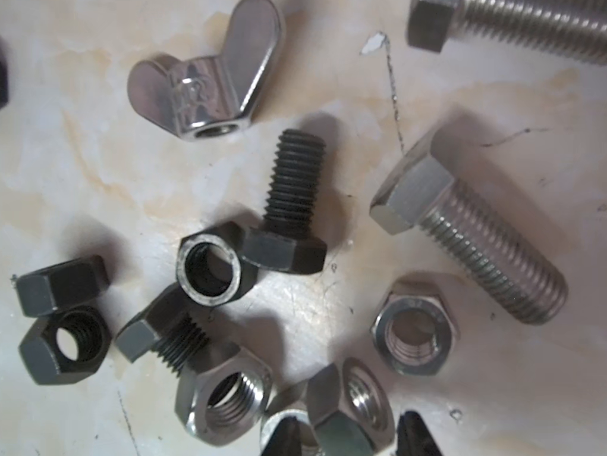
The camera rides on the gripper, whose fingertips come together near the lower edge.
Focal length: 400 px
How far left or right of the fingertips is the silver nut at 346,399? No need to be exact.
The arm's lateral step to align the jaws with the silver nut at 346,399 is 2 millimeters left.
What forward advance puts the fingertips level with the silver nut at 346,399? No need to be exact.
The silver nut at 346,399 lies ahead of the gripper tips, along the gripper axis, by 11 millimeters.
